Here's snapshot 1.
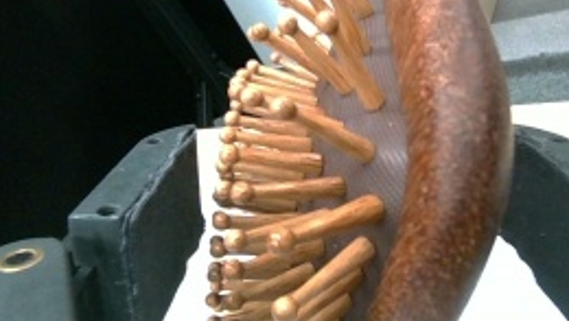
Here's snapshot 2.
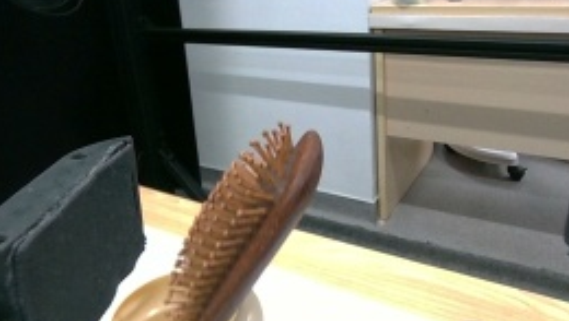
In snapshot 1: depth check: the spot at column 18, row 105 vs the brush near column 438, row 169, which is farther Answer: spot at column 18, row 105
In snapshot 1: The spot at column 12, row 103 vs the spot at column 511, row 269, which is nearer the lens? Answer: spot at column 511, row 269
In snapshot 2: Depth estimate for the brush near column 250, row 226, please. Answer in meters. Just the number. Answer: 0.22
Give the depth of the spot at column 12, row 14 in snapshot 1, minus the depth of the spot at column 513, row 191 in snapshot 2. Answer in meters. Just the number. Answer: -0.50
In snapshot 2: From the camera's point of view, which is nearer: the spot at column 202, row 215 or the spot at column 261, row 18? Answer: spot at column 202, row 215
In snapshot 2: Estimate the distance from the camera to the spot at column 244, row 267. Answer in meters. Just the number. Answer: 0.23
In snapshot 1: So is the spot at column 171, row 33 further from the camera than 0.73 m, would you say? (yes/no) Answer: Yes.
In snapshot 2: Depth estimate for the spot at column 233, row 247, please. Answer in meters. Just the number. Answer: 0.23
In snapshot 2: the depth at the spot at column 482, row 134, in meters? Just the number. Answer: 1.36
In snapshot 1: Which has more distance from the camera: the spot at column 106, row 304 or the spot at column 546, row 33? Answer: spot at column 546, row 33
